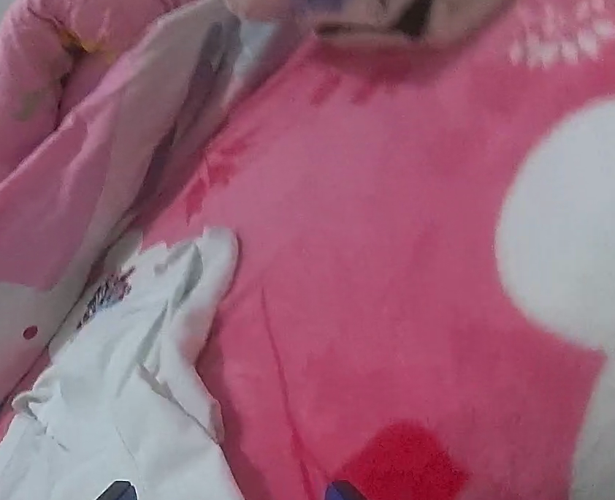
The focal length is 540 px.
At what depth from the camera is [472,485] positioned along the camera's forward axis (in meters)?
0.145

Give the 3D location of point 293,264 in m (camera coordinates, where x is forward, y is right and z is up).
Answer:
(0.300, -0.008, -0.008)

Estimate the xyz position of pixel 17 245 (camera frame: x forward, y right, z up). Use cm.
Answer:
(53.9, -31.3, 1.5)

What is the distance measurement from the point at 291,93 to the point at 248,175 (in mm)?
121

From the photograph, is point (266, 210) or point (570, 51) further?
point (266, 210)

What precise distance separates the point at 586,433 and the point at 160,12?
62.8cm

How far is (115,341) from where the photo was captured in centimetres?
34.8

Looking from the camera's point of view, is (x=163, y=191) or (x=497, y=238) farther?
(x=163, y=191)

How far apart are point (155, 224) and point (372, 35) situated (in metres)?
0.323

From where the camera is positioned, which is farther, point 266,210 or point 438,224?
point 266,210

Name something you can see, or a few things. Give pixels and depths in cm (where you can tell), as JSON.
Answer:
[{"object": "blanket", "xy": [383, 301], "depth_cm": 22.5}, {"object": "dark printed motif", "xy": [106, 294]}]

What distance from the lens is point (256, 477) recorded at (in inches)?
8.14

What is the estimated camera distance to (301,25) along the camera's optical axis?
2.023 feet

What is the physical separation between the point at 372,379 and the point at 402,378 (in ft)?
0.048

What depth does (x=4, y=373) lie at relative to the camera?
1.972 feet

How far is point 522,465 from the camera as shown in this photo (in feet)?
0.460

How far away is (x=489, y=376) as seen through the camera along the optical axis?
0.165m

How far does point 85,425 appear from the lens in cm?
31.8
